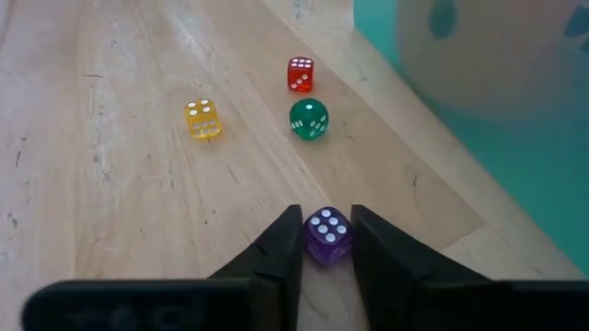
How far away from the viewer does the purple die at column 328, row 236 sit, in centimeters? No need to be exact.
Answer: Approximately 10 centimeters.
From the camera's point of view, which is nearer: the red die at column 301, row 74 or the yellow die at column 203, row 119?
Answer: The yellow die, I think.
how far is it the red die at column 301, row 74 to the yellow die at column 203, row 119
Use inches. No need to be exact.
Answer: 2 inches or so.
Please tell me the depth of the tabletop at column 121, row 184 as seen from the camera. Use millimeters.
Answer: Roughly 130 millimeters from the viewpoint.
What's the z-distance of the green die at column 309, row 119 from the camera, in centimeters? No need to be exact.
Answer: It's about 14 centimeters away.
